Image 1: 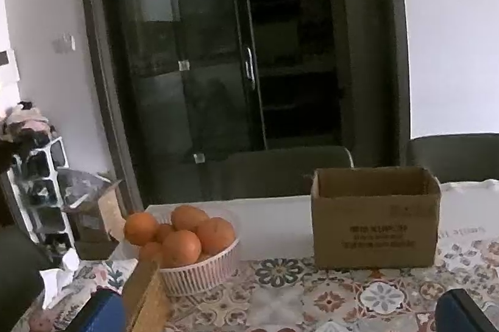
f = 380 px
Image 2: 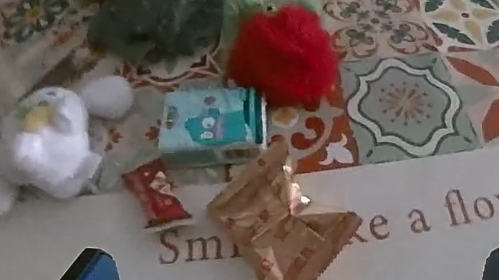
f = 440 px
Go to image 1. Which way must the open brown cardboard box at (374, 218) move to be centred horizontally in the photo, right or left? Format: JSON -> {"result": "left"}
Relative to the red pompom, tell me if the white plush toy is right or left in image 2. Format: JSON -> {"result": "left"}
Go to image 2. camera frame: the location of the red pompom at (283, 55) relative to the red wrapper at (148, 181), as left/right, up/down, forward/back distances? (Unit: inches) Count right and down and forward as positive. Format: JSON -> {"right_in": 4, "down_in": -3, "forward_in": 1}
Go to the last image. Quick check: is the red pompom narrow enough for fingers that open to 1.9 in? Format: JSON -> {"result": false}
